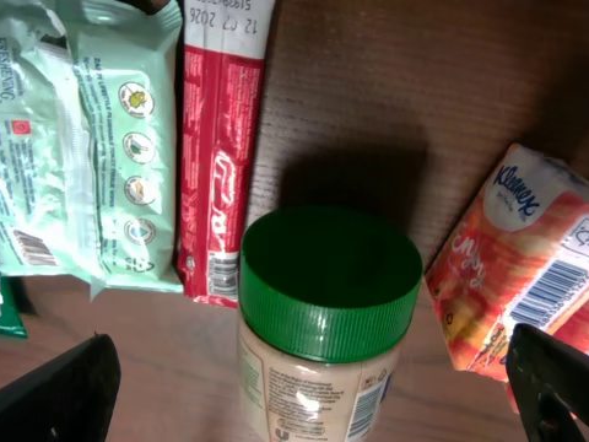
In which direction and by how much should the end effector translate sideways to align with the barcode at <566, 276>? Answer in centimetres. right 8.1
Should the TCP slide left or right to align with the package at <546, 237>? right
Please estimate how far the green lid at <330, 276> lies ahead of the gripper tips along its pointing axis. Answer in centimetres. 3.8
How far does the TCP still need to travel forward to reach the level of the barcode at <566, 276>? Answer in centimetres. 3.2
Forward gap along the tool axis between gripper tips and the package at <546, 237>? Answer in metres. 0.036
